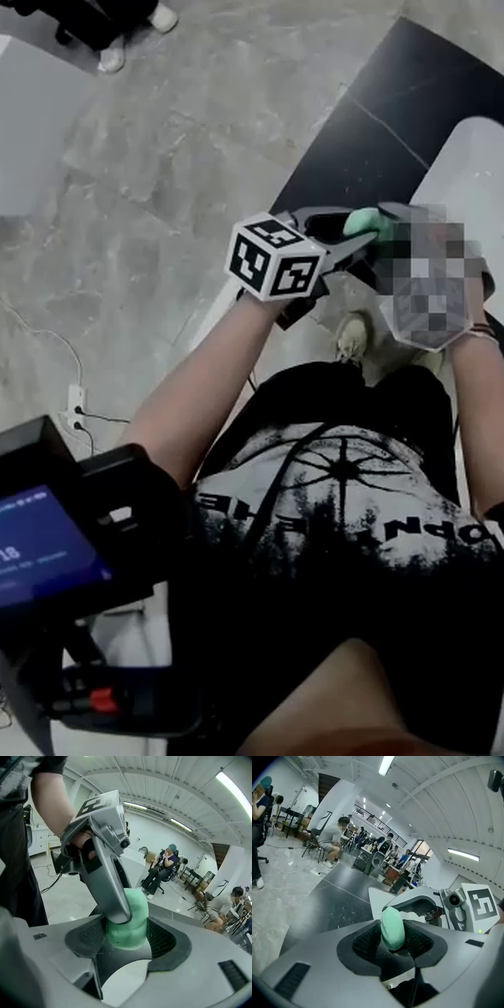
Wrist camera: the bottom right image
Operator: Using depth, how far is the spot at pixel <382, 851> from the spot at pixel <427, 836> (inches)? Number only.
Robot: 95.3
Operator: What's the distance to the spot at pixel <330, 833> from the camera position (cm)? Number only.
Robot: 135.7
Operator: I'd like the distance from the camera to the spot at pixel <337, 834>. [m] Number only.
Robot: 1.398
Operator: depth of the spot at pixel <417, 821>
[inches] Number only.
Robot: 86.1
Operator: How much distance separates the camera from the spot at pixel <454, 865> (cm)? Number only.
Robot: 269.9
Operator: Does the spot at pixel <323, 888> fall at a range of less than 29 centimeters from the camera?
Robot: yes
